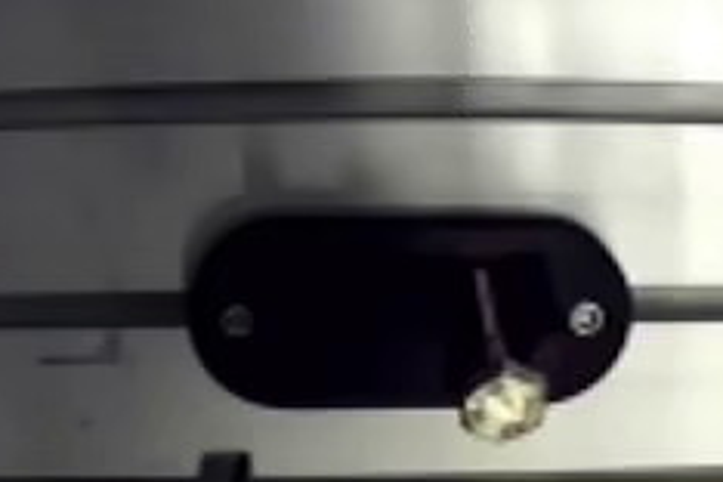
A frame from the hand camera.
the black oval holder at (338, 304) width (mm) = 44
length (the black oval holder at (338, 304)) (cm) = 10
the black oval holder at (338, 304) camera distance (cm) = 27
